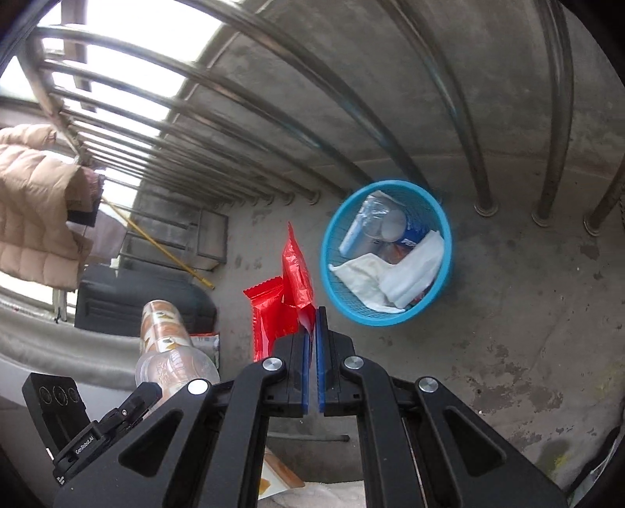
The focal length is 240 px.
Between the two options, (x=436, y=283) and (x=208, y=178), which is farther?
(x=208, y=178)

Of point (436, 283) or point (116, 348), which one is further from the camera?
point (116, 348)

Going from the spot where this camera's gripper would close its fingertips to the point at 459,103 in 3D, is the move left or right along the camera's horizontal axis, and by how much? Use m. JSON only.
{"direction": "right", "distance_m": 0.203}

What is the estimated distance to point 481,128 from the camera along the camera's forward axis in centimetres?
35.8

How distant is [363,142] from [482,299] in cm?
52.1

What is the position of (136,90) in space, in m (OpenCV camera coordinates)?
(-0.371, -0.359, 0.317)

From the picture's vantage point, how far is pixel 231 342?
1123 millimetres

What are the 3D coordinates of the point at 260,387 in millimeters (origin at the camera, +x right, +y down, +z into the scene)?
(-16, 42, 69)

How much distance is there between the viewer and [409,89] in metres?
0.349

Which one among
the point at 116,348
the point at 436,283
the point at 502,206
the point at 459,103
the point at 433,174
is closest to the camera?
the point at 459,103

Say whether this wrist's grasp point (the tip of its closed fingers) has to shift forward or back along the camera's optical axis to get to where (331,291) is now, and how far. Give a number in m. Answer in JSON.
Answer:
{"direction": "forward", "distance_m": 0.346}

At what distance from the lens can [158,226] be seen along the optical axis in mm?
1465

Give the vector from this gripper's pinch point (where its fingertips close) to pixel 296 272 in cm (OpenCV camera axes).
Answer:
(-0.9, -2.9, 0.2)

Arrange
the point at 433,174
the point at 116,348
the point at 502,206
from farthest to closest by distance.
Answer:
the point at 116,348
the point at 433,174
the point at 502,206

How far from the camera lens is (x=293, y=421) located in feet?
2.414

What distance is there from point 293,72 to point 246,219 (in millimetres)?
927

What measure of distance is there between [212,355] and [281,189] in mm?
941

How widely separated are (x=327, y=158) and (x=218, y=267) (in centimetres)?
109.1

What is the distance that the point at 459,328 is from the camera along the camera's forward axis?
0.454 m

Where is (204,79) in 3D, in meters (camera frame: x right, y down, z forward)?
(-0.181, -0.307, 0.300)

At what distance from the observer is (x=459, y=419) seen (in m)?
0.050

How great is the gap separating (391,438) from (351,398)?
0.074 ft

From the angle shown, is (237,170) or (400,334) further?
(237,170)

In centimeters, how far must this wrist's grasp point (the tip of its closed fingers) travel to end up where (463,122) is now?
35.0

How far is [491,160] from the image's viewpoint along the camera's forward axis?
0.435 meters

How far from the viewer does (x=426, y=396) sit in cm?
6.1

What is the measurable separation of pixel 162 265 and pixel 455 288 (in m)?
1.749
